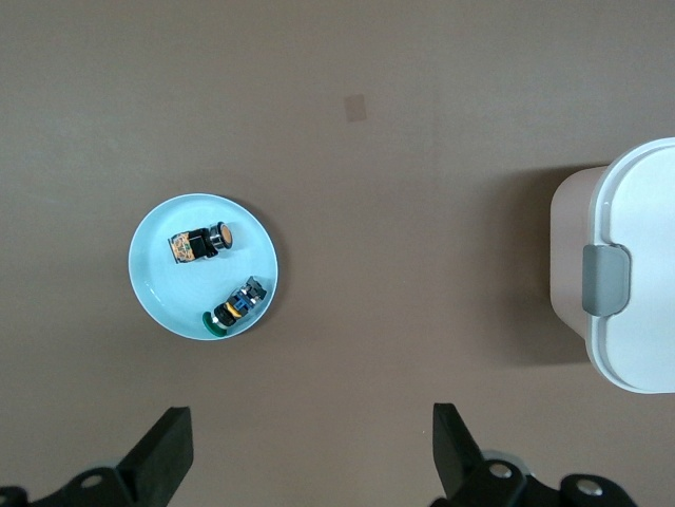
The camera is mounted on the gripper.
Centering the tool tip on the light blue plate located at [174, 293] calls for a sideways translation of 0.21 m to the left.
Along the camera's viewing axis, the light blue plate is 0.53 m out.
